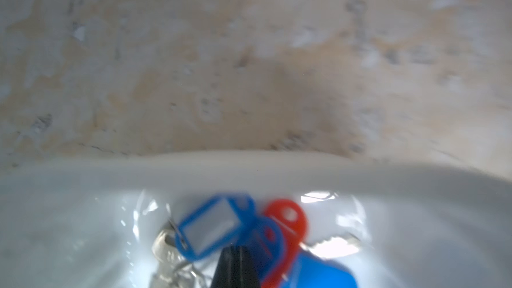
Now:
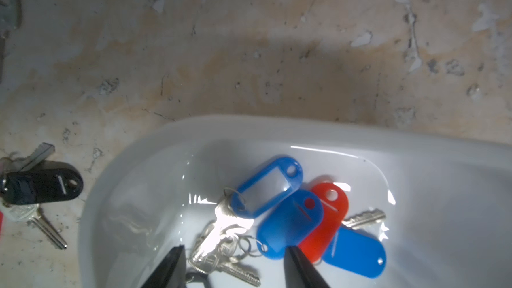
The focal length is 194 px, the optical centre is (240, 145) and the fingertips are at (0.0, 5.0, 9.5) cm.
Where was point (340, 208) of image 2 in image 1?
[298, 229]
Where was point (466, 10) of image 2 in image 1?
out of view
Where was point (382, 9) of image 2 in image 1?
[320, 1]
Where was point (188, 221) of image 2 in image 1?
[140, 262]
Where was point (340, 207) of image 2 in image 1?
[299, 228]
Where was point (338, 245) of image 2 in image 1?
[300, 278]
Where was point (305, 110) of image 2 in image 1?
[251, 125]
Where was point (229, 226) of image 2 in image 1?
[182, 264]
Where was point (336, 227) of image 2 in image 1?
[295, 253]
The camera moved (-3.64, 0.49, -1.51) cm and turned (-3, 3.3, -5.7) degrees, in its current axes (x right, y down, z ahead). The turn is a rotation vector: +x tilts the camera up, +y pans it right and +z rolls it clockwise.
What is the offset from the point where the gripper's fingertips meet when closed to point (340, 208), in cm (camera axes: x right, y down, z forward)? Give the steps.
In image 1: (298, 229)
Lens distortion: small
With the camera's turn undone = (298, 229) rotated by (3, -3.3, 5.7) degrees = (277, 221)
Parallax in x = 277 − 340 = -63 px
Pixels from centre = 277 − 240 = 37 px
Depth = (focal length × move right − pixels from centre × move ahead) ÷ parallax = (194 × (-3.64) − 37 × (-1.51)) ÷ (-63) = (-706.16 − (-55.87)) ÷ (-63) = -650.29 ÷ (-63) = 10.3 cm
Right of the camera ≈ 5.3 cm
Down from the camera ≈ 3.1 cm
From the fingertips = (right, down, depth) − fingertips = (5.3, 3.1, 10.3) − (0.0, 5.0, 9.5) = (5.3, -1.9, 0.8) cm
Is that point where the fingertips would close? no
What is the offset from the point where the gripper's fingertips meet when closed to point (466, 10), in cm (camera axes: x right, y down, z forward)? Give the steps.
In image 1: out of view, so can't triangulate
Depth by eye ≈ 9.7 cm
Right of the camera ≈ 11.3 cm
Down from the camera ≈ -6.3 cm
From the fingertips = (right, down, depth) − fingertips = (11.3, -6.3, 9.7) − (0.0, 5.0, 9.5) = (11.3, -11.3, 0.2) cm
Is that point where the fingertips would close? no
